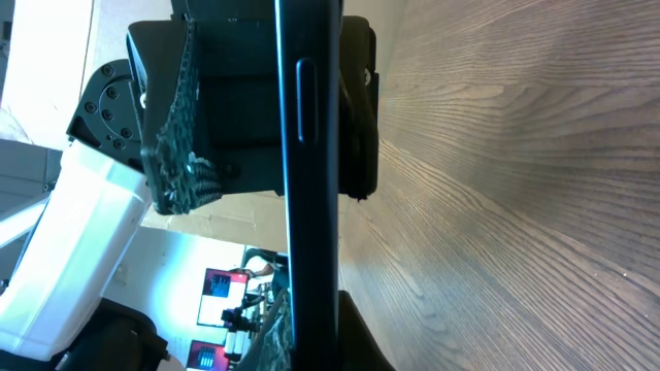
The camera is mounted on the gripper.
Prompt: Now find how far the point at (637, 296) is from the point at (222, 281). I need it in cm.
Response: Best guess: 329.4 centimetres.

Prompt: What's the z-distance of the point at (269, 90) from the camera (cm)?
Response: Close to 13.4 centimetres.

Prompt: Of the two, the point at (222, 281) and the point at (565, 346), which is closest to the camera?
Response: The point at (565, 346) is closer to the camera.

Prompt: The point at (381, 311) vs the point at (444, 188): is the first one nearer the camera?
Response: nope

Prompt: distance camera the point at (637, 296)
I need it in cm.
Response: Around 21.1 centimetres.

